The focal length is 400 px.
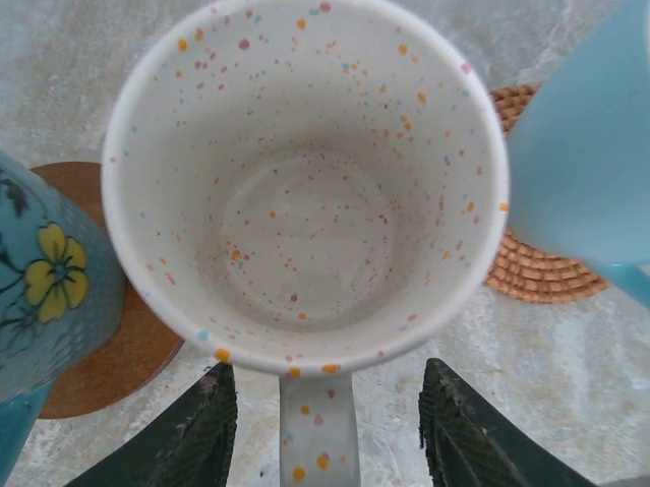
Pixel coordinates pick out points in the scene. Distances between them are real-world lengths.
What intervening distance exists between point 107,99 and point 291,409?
180 mm

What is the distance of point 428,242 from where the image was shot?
4.67 inches

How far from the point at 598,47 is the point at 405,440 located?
15.8 centimetres

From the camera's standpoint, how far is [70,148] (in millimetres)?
188

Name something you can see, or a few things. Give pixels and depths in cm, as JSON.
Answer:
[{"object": "teal flowered cup", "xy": [40, 294], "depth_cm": 9.1}, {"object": "white speckled cup", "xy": [305, 193], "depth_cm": 16.6}, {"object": "brown coaster", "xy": [112, 366], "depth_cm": 16.3}]

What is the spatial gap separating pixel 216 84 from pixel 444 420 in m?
0.096

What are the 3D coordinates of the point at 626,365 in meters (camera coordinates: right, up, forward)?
(0.139, -0.056, 0.182)

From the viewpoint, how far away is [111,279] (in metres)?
0.137

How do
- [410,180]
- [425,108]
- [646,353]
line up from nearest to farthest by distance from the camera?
[425,108] < [410,180] < [646,353]

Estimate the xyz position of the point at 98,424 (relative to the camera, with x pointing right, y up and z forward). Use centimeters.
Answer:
(-9.8, -7.8, 16.9)

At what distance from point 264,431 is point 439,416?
0.114m

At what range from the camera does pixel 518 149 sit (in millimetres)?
150

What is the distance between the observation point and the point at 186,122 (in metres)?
0.105

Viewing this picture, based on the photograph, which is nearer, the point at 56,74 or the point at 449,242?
the point at 449,242

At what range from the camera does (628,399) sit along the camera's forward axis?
0.590ft

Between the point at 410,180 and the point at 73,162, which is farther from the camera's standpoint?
the point at 73,162

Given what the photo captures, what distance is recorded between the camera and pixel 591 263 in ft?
0.513

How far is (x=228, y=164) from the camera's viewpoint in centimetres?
13.9
